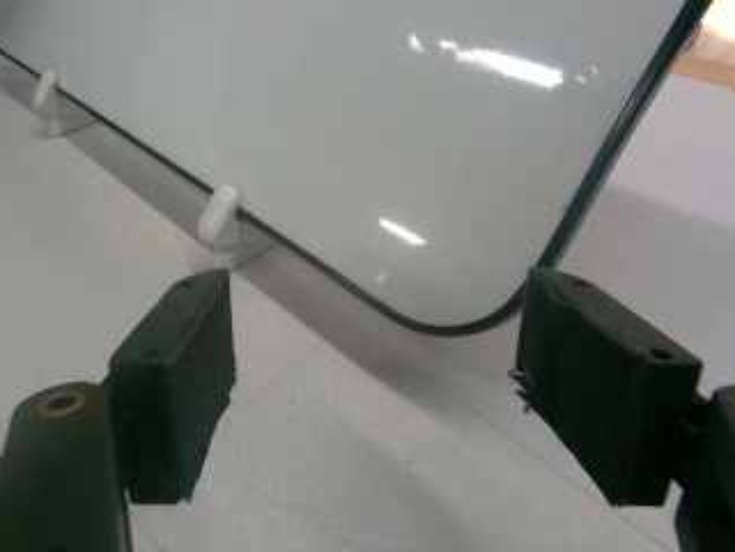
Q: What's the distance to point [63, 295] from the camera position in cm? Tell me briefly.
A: The camera is separated from point [63, 295] by 19.4 centimetres.
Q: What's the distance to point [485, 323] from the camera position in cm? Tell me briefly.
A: The camera is separated from point [485, 323] by 14.2 centimetres.
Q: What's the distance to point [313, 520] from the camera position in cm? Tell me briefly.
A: The camera is separated from point [313, 520] by 13.7 centimetres.
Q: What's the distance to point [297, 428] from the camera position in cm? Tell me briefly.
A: The camera is separated from point [297, 428] by 15.7 centimetres.
